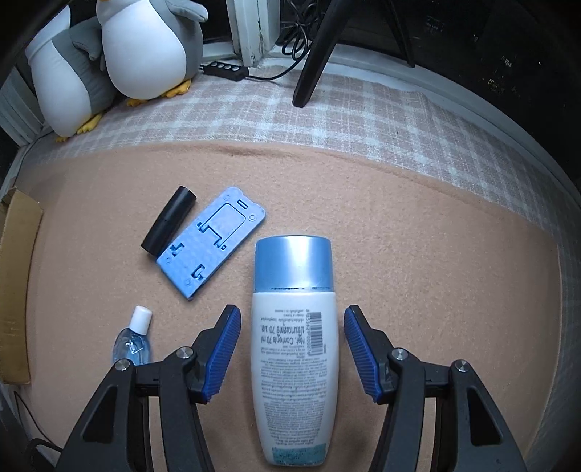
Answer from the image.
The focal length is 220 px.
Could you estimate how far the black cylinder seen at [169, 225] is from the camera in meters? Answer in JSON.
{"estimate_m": 0.137}
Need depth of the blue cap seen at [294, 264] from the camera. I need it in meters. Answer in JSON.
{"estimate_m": 0.107}
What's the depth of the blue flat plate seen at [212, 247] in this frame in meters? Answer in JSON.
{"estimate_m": 0.139}
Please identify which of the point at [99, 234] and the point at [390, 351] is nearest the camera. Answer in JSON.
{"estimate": "point at [390, 351]"}
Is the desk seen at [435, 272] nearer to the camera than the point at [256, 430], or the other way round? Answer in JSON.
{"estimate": "point at [256, 430]"}
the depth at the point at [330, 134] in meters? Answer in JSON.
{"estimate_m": 0.176}
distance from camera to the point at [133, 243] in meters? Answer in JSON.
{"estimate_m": 0.146}
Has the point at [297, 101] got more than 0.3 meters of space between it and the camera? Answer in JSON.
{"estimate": false}
